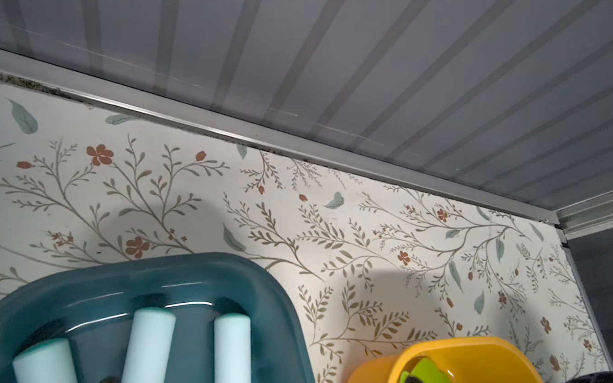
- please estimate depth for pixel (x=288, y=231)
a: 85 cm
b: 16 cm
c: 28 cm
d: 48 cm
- c
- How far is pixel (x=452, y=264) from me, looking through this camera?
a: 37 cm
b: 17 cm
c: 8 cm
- a
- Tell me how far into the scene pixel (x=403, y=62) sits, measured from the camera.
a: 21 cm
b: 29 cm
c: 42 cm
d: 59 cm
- b
